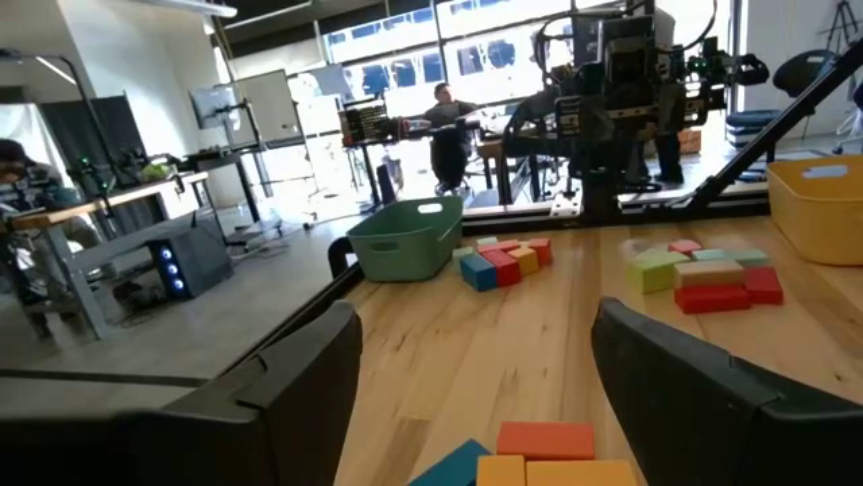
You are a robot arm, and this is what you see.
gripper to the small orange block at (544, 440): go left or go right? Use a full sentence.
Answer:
The small orange block at (544, 440) lies to the gripper's right.
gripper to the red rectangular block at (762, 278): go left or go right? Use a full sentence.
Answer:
The red rectangular block at (762, 278) lies to the gripper's right.
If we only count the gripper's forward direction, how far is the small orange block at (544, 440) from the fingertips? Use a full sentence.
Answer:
Ignoring sideways offset, the small orange block at (544, 440) is ahead of the fingertips along the gripper's pointing direction by 12.7 centimetres.
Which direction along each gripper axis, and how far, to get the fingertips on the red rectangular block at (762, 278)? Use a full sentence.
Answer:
The TCP reaches the red rectangular block at (762, 278) after a tool-frame translation of 31.2 centimetres to the right, 12.0 centimetres down and 29.5 centimetres forward.
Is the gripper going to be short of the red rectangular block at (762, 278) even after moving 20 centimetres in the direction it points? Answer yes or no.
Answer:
Yes
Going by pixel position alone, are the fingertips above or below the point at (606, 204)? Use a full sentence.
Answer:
The fingertips appear below the point at (606, 204) in the image.
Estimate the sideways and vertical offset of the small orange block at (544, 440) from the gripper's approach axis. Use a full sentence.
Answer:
The alignment correction needed for the small orange block at (544, 440) in the end effector's frame is 6.0 centimetres to the right and 16.0 centimetres down.
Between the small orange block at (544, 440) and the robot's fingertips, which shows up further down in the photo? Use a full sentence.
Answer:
The small orange block at (544, 440) is further down in the photo.
